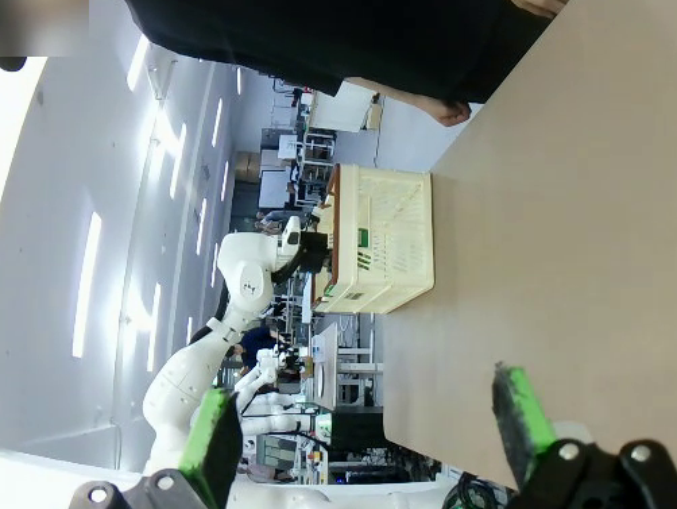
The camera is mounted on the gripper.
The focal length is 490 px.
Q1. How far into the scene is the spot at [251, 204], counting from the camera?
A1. about 5.30 m

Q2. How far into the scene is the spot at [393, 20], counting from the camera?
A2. about 0.69 m

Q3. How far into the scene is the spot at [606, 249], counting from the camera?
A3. about 0.45 m

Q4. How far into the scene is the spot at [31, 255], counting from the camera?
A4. about 2.56 m

